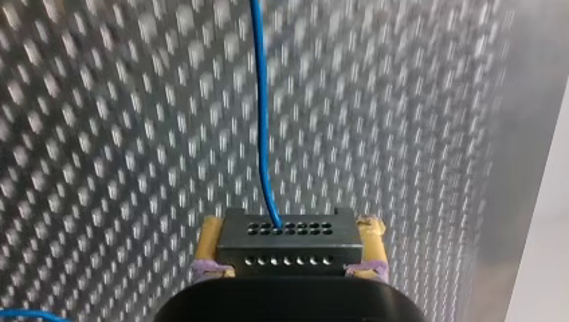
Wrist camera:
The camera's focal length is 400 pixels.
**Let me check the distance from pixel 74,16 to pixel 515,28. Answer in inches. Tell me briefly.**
I'd say 8.8 in.

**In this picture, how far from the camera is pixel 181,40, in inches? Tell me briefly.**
Close to 7.6 in.

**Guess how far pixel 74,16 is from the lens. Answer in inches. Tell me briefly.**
7.1 in.

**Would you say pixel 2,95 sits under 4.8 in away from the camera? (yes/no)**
No

